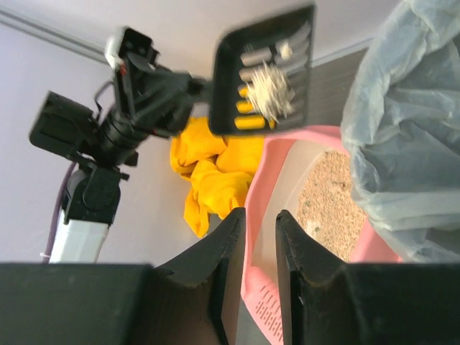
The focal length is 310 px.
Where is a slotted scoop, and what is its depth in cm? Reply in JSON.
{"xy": [251, 48], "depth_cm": 28.7}
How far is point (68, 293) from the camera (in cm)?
3.2
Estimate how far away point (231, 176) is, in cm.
71.9
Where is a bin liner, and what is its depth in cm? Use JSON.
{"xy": [458, 120], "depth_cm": 25.0}
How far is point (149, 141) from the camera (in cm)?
87.9
